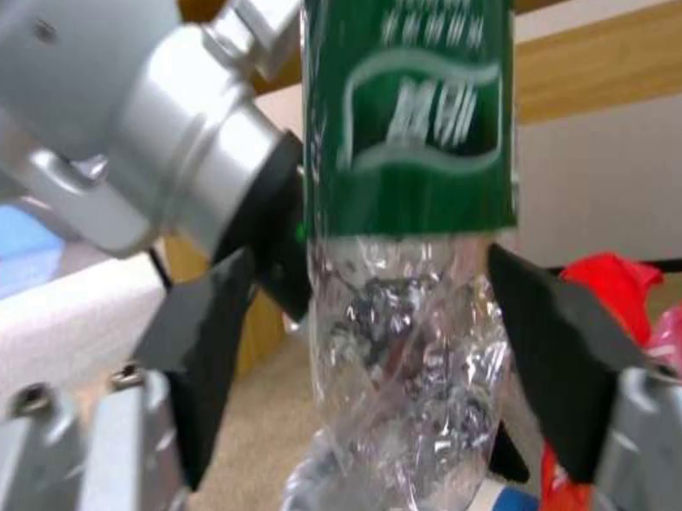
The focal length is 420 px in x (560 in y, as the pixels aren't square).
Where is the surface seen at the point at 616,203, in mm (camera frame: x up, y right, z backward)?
(101, 720, -1101)

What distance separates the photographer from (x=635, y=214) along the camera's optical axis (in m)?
1.088

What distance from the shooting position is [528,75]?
59.9cm

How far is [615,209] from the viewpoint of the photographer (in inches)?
43.42

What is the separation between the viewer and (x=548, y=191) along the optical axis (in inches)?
45.49

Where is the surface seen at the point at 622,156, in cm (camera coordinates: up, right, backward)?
(18.9, 71.8, -107.6)

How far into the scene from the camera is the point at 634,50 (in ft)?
1.800

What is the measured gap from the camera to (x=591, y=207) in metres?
1.123

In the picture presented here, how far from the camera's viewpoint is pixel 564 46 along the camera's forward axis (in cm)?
57.9

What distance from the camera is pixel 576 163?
3.673ft

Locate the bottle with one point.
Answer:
[407, 314]
